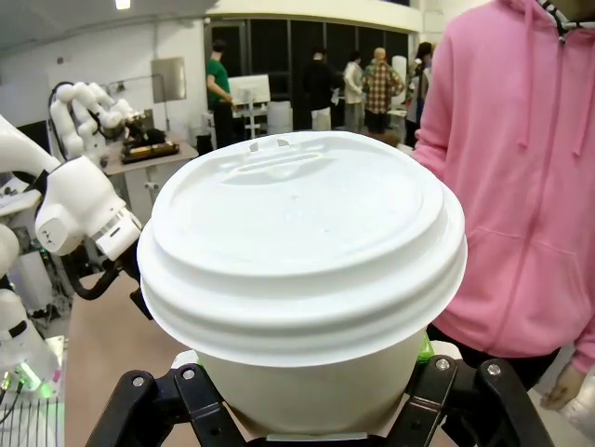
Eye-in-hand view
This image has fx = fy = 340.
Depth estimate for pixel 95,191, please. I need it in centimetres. 47.0
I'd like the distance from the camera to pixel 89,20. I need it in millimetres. 4097
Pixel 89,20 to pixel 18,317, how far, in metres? 5.851
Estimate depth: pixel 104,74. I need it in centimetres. 488.4
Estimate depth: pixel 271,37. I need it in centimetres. 575.1
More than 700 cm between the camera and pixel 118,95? nope
